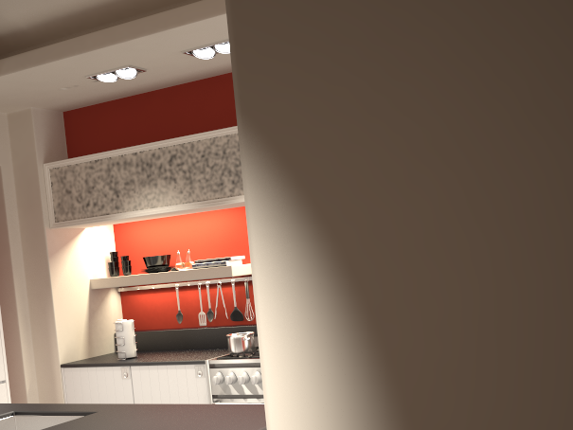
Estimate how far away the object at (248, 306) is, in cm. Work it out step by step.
Edge pixels: (245, 281), (253, 321)
Real span ≈ 31.9 cm
Span in the image = √((253 - 245)² + (321 - 281)²) = 41 px
Focal length ≈ 840 px
Depth = focal length × real span / span in the image = 840 × 31.9 / 41 = 653.6 cm
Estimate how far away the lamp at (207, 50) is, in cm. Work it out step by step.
Edge pixels: (185, 54), (229, 43)
Real span ≈ 28.0 cm
Span in the image = √((229 - 185)² + (54 - 43)²) = 45 px
Depth = focal length × real span / span in the image = 840 × 28.0 / 45 = 522.7 cm
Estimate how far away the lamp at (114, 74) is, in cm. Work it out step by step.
Edge pixels: (91, 79), (145, 70)
Real span ≈ 36.1 cm
Span in the image = √((145 - 91)² + (79 - 70)²) = 55 px
Depth = focal length × real span / span in the image = 840 × 36.1 / 55 = 551.3 cm
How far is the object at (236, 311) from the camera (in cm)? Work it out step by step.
Edge pixels: (234, 280), (234, 321)
Real span ≈ 32.5 cm
Span in the image = 321 - 280 = 41 px
Depth = focal length × real span / span in the image = 840 × 32.5 / 41 = 665.9 cm
